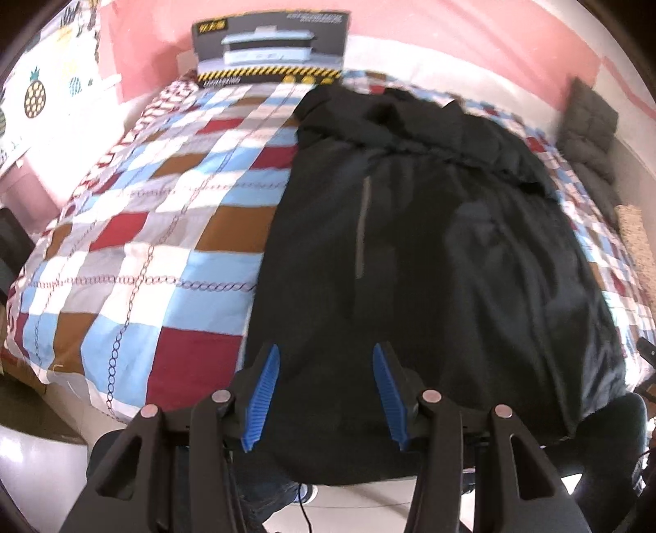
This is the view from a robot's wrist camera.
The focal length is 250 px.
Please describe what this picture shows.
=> A black garment is spread out on a bed with a multicoloured checked cover, with a dark box behind it and black grippers with blue pads in the foreground.
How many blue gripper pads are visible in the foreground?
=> Two blue pads.
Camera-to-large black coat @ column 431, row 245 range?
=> Approximately 7.9 inches.
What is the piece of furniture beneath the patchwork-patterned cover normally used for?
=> It is normally used for sleeping or resting.
